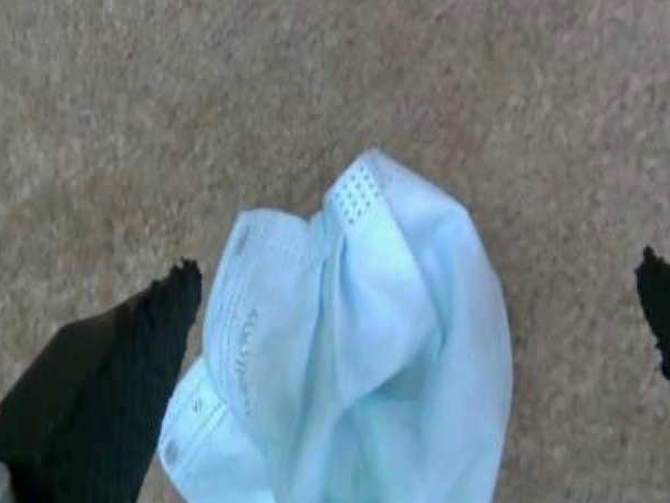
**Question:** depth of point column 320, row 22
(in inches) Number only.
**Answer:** 6.6

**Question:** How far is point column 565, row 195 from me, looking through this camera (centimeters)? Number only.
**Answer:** 14.2

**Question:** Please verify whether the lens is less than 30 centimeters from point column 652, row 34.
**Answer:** Yes.

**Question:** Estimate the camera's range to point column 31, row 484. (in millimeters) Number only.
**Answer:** 73

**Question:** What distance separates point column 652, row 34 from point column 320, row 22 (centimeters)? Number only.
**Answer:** 9.2

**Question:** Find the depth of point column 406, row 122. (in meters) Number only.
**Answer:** 0.157

